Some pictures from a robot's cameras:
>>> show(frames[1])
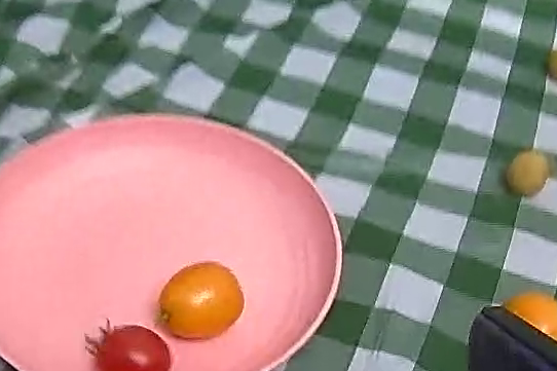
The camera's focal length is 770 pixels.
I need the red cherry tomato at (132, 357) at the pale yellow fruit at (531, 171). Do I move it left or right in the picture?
right

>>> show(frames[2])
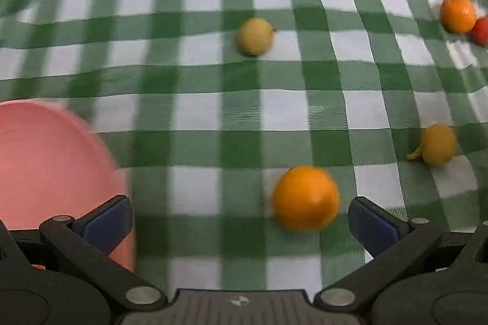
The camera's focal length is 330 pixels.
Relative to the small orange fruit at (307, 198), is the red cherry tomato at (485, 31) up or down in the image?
up

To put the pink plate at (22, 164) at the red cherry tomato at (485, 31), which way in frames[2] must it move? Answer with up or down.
up

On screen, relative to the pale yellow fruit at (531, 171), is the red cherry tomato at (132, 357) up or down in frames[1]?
down

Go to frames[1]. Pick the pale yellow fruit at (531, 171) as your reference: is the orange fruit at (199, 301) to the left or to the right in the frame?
left

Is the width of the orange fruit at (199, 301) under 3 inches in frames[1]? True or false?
true

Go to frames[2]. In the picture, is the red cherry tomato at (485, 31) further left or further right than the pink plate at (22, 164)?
right

